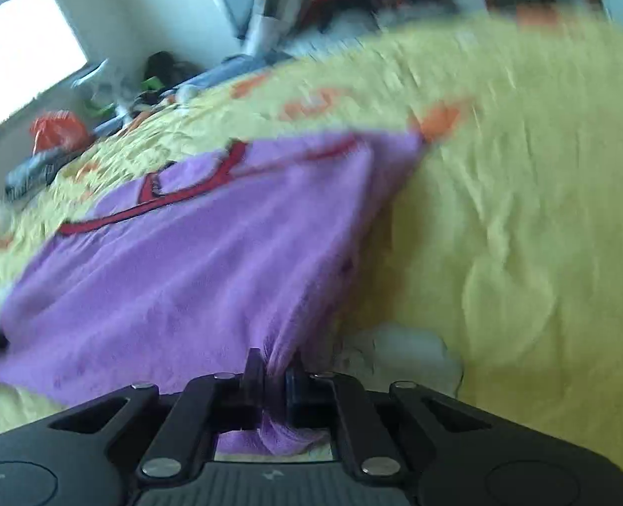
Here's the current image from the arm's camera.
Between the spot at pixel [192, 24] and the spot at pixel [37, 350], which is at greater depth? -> Of the two, the spot at pixel [192, 24] and the spot at pixel [37, 350], the farther is the spot at pixel [192, 24].
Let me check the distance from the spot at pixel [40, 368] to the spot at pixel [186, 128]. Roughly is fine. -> Taking depth into account, the spot at pixel [40, 368] and the spot at pixel [186, 128] are 51 centimetres apart.
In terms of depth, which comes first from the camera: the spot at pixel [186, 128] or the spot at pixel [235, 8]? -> The nearer to the camera, of the spot at pixel [186, 128] and the spot at pixel [235, 8], is the spot at pixel [186, 128].
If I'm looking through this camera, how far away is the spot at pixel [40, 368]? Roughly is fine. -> From the viewpoint of this photo, the spot at pixel [40, 368] is 23 centimetres away.
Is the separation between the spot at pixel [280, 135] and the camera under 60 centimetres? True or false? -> true
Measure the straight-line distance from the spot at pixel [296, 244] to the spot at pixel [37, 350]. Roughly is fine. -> Going straight from the spot at pixel [296, 244] to the spot at pixel [37, 350] covers 26 centimetres.
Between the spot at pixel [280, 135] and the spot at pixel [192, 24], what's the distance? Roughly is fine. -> The distance from the spot at pixel [280, 135] to the spot at pixel [192, 24] is 281 centimetres.
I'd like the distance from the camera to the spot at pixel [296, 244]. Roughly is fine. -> Relative to the camera, the spot at pixel [296, 244] sits at a depth of 21 centimetres.
